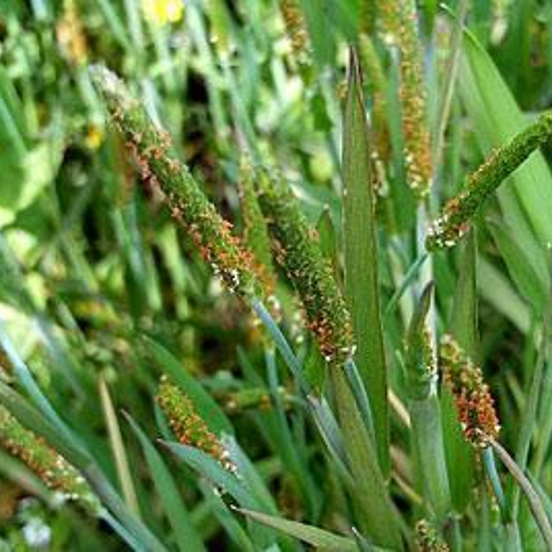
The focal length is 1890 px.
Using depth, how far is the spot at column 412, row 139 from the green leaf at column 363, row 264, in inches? 1.2 inches.
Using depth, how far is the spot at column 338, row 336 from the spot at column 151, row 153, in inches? 1.4 inches.
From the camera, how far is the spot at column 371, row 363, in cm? 27.3 centimeters.
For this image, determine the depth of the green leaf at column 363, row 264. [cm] 26.6 centimeters.
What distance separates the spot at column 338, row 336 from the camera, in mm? 248 millimeters.
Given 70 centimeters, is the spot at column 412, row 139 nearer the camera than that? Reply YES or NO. YES.
